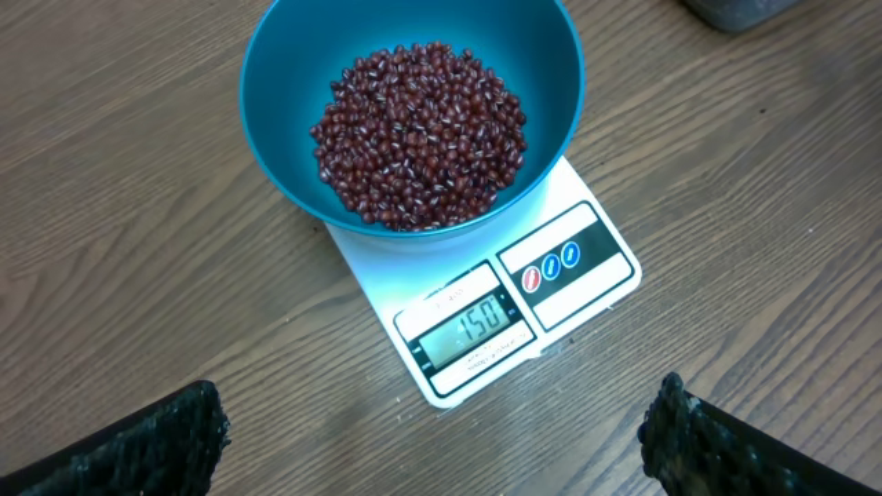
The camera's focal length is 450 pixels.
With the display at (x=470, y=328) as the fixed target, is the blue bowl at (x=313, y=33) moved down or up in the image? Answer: down
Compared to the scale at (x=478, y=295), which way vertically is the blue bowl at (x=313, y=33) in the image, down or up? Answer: up
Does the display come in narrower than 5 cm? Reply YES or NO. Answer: YES.
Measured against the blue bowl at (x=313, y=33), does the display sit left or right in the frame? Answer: right
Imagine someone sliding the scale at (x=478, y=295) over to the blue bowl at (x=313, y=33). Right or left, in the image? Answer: left
